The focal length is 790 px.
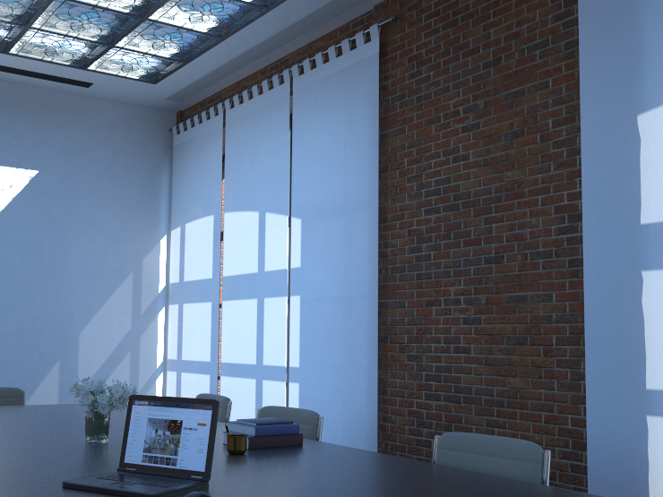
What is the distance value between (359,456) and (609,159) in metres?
2.31

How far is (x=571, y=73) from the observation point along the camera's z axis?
488 cm

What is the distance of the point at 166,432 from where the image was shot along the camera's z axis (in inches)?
106

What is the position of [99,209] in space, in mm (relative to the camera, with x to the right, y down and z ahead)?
(-2601, -432, 8768)

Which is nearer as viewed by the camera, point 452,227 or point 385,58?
point 452,227

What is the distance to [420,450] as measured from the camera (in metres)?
5.65

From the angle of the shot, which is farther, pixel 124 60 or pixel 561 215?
pixel 124 60

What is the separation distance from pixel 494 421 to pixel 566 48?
2357mm

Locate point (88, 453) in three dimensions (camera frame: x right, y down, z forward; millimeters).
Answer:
(-1014, 856, 3241)

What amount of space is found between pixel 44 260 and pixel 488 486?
675cm

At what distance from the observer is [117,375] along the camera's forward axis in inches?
343

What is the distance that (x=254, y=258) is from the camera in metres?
7.58

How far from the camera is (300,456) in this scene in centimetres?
330

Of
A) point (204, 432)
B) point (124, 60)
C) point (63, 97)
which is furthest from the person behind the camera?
point (63, 97)

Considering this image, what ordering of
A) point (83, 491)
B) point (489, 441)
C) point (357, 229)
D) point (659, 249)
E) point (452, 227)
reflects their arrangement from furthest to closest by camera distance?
point (357, 229)
point (452, 227)
point (659, 249)
point (489, 441)
point (83, 491)

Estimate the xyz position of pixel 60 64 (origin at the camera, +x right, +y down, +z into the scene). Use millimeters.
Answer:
(-2706, -1835, 7837)

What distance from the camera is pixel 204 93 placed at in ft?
28.7

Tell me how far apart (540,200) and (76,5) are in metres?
4.07

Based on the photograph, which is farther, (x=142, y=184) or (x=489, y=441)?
(x=142, y=184)

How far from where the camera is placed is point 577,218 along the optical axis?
476cm

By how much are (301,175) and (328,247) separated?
2.62 feet

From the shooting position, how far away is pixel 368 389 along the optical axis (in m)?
6.05

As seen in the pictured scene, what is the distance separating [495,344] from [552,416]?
0.61 meters
